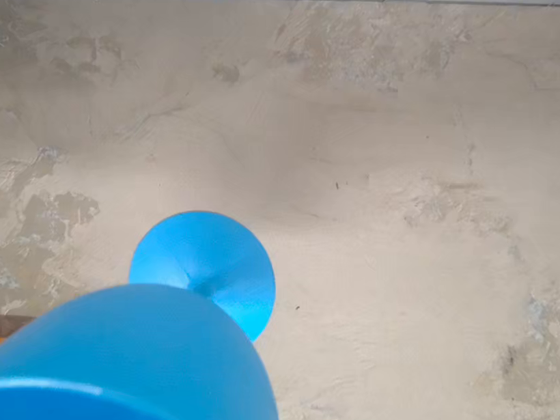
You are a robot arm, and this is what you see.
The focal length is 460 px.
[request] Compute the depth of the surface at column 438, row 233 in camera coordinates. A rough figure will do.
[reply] Roughly 15 inches.
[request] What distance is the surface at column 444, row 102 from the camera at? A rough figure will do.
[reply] Roughly 16 inches.
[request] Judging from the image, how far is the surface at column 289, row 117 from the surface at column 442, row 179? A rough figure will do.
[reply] Roughly 5 inches.
